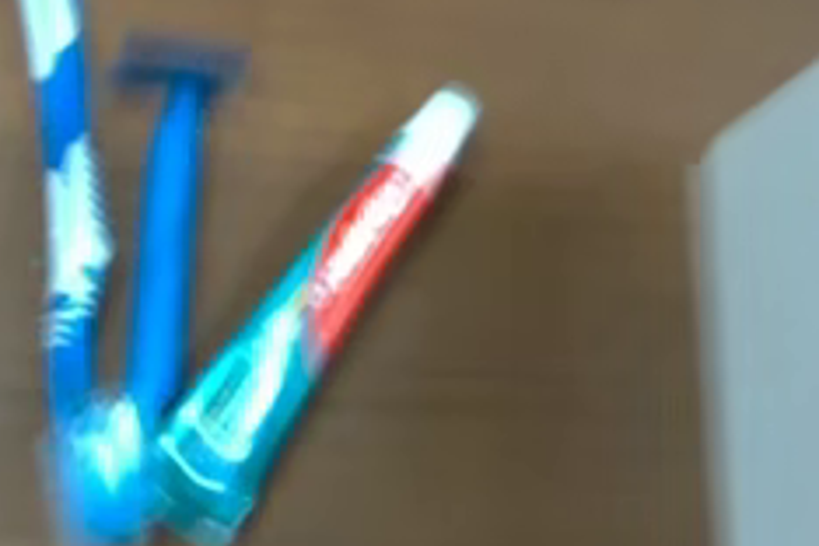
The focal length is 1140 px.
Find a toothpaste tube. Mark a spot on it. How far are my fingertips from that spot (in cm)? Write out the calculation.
Where the fingertips would meet: at (358, 527), depth ≈ 9.5 cm
Toothpaste tube: at (218, 442), depth ≈ 29.9 cm
Forward = object depth - fingertip depth = 29.9 - 9.5 = 20.4 cm
Right of the fingertips ≈ -3.9 cm
Down from the fingertips ≈ 5.0 cm
Total distance = sqrt(forward^2 + right^2 + down^2) = sqrt(20.4^2 + (-3.9)^2 + 5.0^2) = 21.4 cm
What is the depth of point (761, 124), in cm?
36.6
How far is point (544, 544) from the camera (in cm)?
32.4
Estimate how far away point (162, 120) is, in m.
0.339
